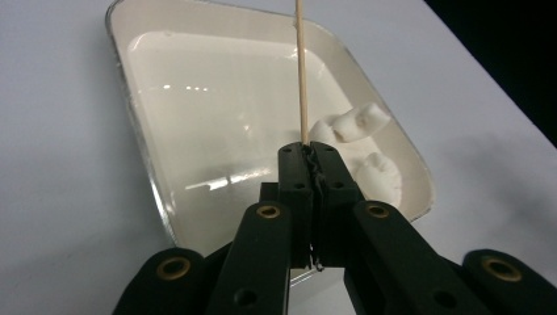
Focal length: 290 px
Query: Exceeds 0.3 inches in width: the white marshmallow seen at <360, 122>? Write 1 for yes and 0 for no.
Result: 1
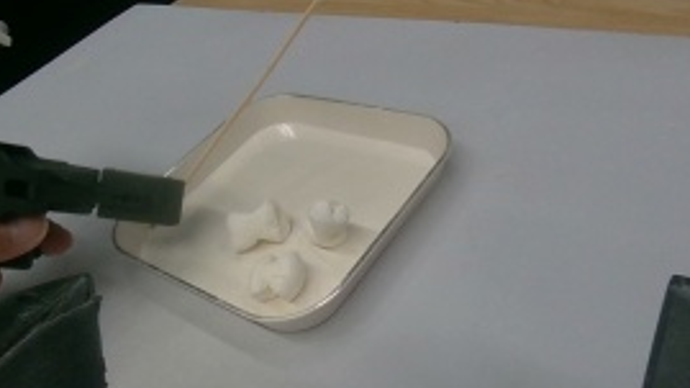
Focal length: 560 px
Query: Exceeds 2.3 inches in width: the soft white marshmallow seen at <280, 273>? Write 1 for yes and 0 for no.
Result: 0
